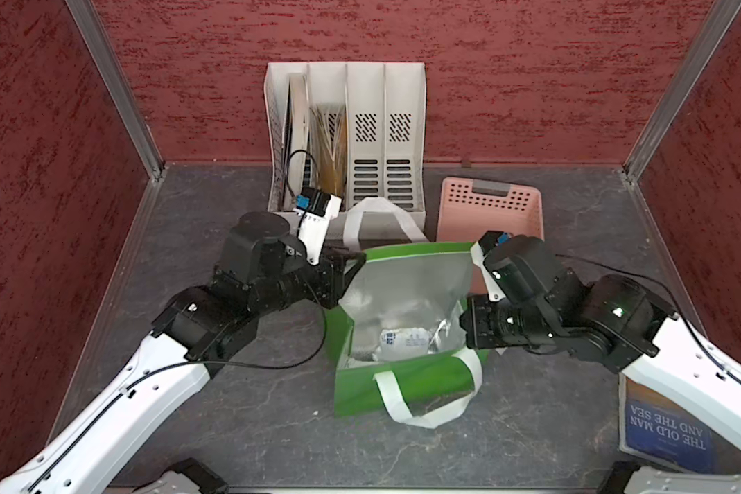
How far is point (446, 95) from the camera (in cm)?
111.4
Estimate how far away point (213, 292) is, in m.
0.544
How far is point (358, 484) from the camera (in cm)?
79.2
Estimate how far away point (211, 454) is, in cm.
81.7
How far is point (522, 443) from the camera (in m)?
0.833
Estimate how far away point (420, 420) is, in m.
0.696
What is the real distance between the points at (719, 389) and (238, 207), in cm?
95.3
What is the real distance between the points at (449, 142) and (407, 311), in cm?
48.7
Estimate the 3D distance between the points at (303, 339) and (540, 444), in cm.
44.8
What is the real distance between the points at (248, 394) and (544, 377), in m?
0.529
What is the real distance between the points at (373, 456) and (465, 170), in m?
0.698
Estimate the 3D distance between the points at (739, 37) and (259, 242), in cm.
95.4
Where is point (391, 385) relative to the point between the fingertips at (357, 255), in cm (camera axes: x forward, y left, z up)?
-6.0, -4.8, -16.7
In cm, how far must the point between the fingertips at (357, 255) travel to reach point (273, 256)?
20.2
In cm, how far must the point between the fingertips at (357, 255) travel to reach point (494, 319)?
21.5
